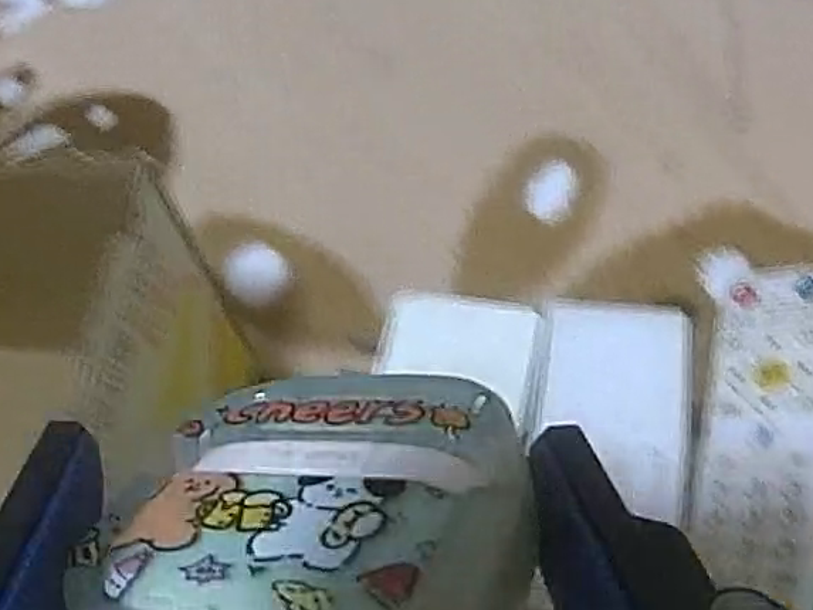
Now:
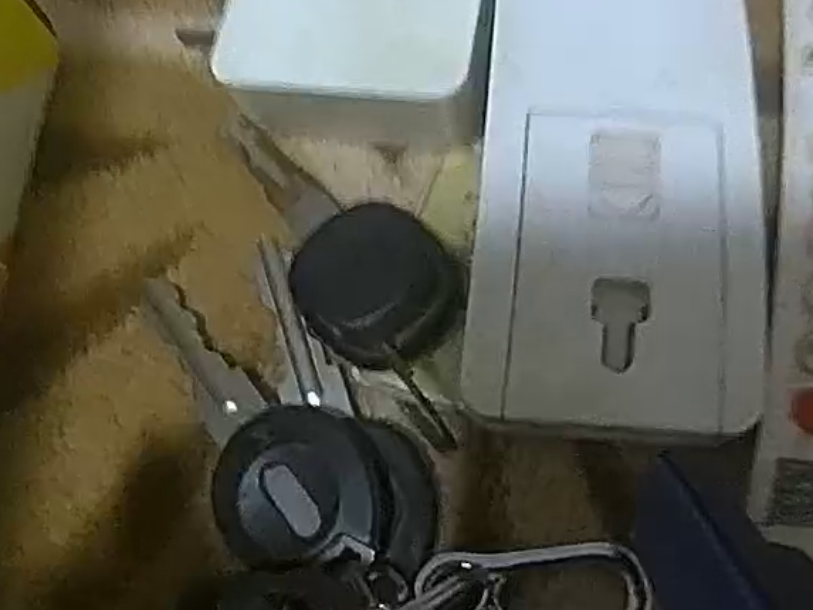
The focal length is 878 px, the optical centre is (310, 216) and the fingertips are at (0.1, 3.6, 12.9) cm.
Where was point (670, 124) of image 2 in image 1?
[634, 452]
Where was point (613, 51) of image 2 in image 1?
[607, 409]
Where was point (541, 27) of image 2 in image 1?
[566, 392]
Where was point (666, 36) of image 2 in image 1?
[638, 401]
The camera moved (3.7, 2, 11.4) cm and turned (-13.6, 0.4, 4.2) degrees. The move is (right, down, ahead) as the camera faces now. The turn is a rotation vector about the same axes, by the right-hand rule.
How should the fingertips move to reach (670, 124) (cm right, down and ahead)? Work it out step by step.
Same point in image 1: (634, 452)
Lens distortion: too large to triangulate
Depth ~ 13.8 cm
Right of the camera ~ 6.0 cm
Down from the camera ~ -1.6 cm
Offset = (right, down, depth) - fingertips = (6.0, -1.6, 13.8) - (0.1, 3.6, 12.9) = (5.9, -5.2, 0.9) cm
Would the fingertips close on that exact spot? no
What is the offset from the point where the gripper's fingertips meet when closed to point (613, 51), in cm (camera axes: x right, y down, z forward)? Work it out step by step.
Same point in image 1: (607, 409)
Lens distortion: too large to triangulate
Depth ~ 14.6 cm
Right of the camera ~ 5.3 cm
Down from the camera ~ -2.9 cm
Offset = (right, down, depth) - fingertips = (5.3, -2.9, 14.6) - (0.1, 3.6, 12.9) = (5.2, -6.5, 1.7) cm
Would the fingertips close on that exact spot? no
